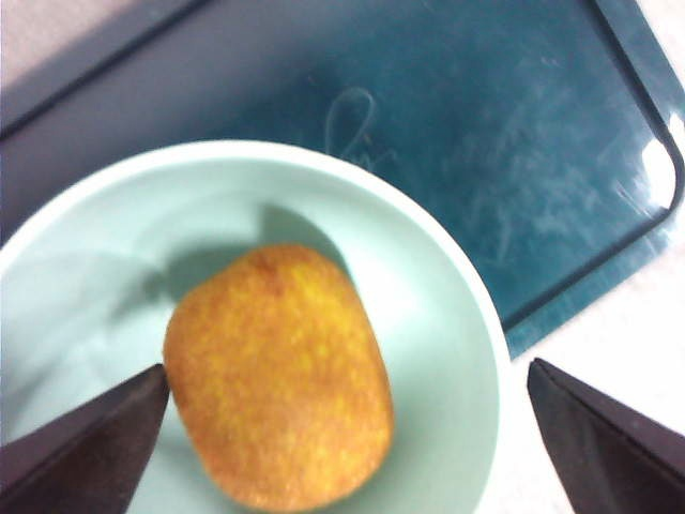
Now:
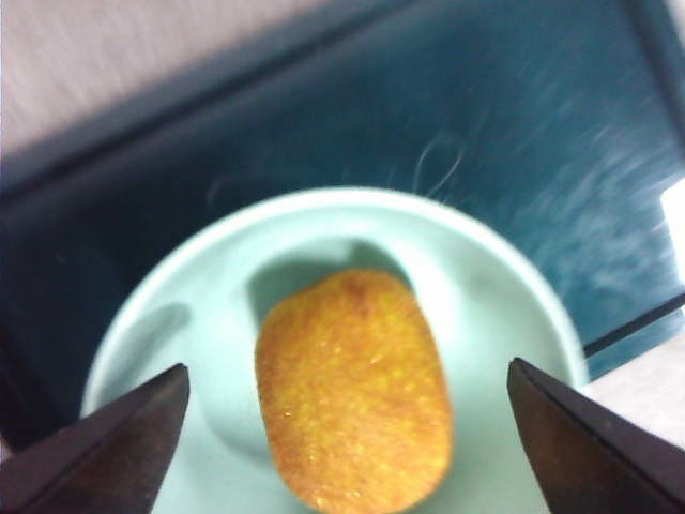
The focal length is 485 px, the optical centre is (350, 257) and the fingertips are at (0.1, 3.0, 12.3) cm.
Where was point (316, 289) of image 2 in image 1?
[223, 273]
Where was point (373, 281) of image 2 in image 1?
[284, 255]
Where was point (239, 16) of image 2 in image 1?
out of view
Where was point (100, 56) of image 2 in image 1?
out of view
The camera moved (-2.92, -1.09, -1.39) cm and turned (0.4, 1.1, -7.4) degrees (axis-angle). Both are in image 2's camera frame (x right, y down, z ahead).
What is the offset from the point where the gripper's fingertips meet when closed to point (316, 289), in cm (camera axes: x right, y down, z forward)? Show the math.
Match in image 1: (223, 273)
Lens distortion: small
Without the rotation = (223, 273) rotated by (-0.4, -1.1, 7.4) degrees = (212, 259)
Shift in x = 212 - 316 = -104 px
Pixels from centre = 212 - 350 = -138 px
Depth = (focal length * move right - pixels from centre * move ahead) / shift = (485 * (-2.92) - (-138) * (-1.39)) / (-104) = (-1416.2 - 191.82) / (-104) = -1608.02 / (-104) = 15.5 cm
Right of the camera = (x - centre x) * depth / focal length = (316 - 350) * 15.5 / 485 = -1.1 cm
Down from the camera = (y - centre y) * depth / focal length = (289 - 257) * 15.5 / 485 = 1.0 cm
Offset = (right, down, depth) - fingertips = (-1.1, 1.0, 15.5) - (0.1, 3.0, 12.3) = (-1.2, -2.0, 3.2) cm
If I closed now, would that point be between the fingertips? no
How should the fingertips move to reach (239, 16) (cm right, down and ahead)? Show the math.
Match in image 1: out of view, so can't triangulate
Depth by eye ≈ 16.6 cm
Right of the camera = (x - centre x) * depth / focal length = (239 - 350) * 16.6 / 485 = -3.8 cm
Down from the camera = (y - centre y) * depth / focal length = (16 - 257) * 16.6 / 485 = -8.2 cm
Offset = (right, down, depth) - fingertips = (-3.8, -8.2, 16.6) - (0.1, 3.0, 12.3) = (-3.9, -11.2, 4.3) cm
If I closed now, would that point be between the fingertips? no
